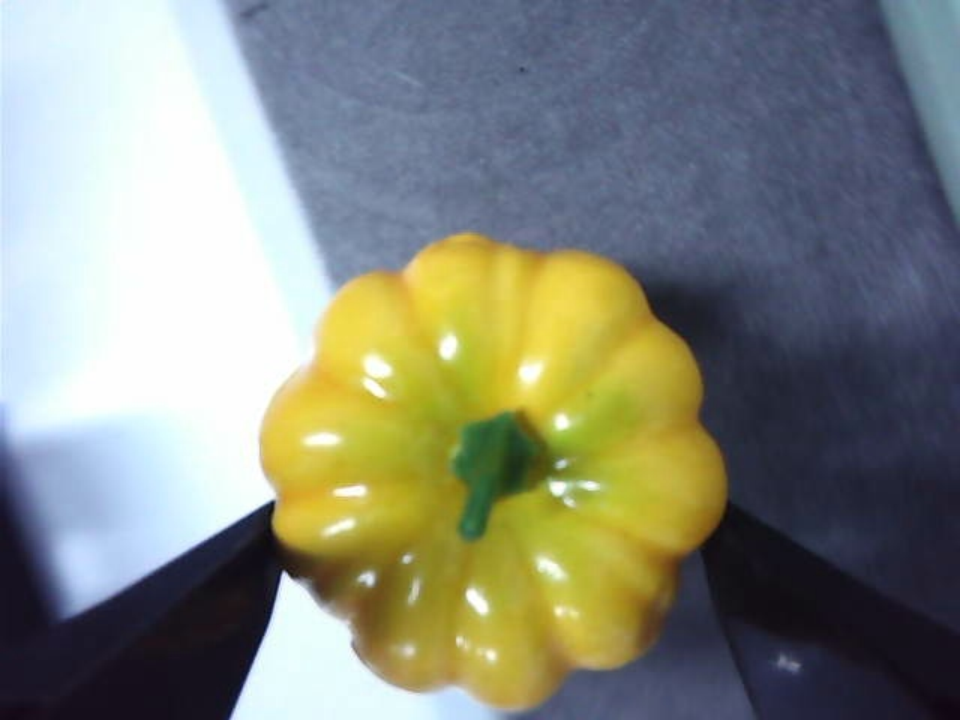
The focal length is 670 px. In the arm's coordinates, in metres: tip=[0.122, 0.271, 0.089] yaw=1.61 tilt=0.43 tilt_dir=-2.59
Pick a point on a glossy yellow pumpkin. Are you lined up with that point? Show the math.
Glossy yellow pumpkin: pixel (492, 468)
Spot straight below the gripper: (497, 520)
Offset right in the picture ≈ 0.007 m
Offset up in the picture ≈ 0.015 m
Picture right, in the arm's axes = (cos(yaw), sin(yaw)) = (cos(1.61), sin(1.61)) = (-0.039, 0.999)
Picture up, in the arm's axes = (-sin(yaw), cos(yaw)) = (-0.999, -0.039)
Move = offset right · picture right + offset up · picture up = 0.007 · (-0.039, 0.999) + 0.015 · (-0.999, -0.039) = (-0.015, 0.006) m
New position = tip + move = (0.122, 0.271) + (-0.015, 0.006) = (0.107, 0.277) m
Length of the move = √((-0.015)² + 0.006²) = 0.016 m
Lined up (within 0.02 m)? 0.016 < 0.02, so yes
